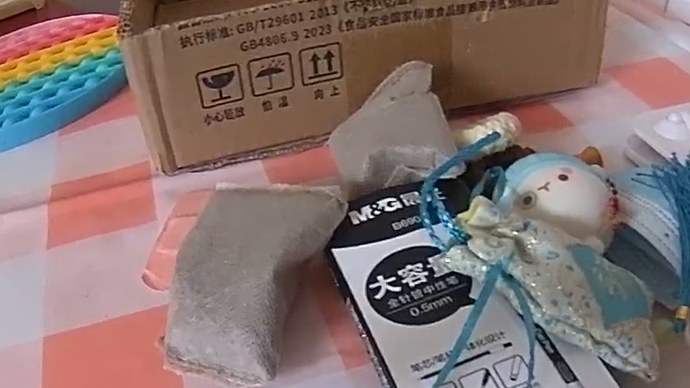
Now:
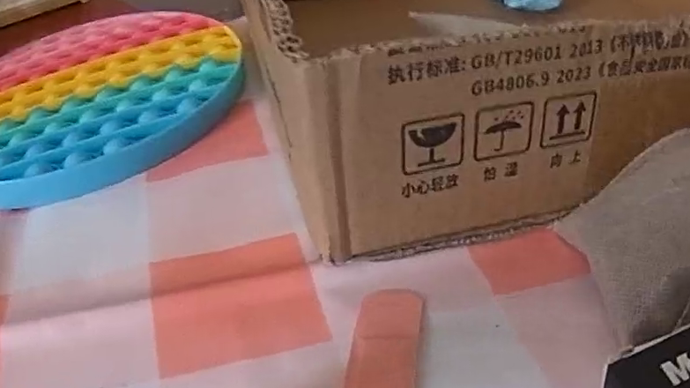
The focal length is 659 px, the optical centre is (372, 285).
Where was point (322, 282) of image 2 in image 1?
[158, 187]
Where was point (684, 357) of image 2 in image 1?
[367, 207]
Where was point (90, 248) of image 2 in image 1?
[15, 179]
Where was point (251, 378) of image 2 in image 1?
[101, 244]
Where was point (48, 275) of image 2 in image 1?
out of view
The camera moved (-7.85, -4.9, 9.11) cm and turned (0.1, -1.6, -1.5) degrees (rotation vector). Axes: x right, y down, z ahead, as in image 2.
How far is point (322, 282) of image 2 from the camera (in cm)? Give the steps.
Same point in image 1: (158, 187)
Lens distortion: too large to triangulate
Estimated depth ~ 22.3 cm
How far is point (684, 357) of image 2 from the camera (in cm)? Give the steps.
Same point in image 1: (367, 207)
Lens distortion: too large to triangulate
Estimated depth ~ 16.4 cm
